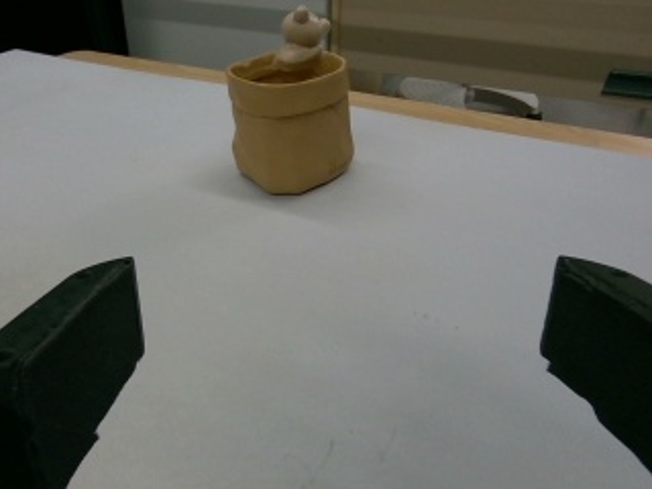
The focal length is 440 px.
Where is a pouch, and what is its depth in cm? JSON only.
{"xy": [292, 123], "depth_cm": 26.3}
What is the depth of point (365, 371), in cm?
18.6
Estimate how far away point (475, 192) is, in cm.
29.8
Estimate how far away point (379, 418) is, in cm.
16.9
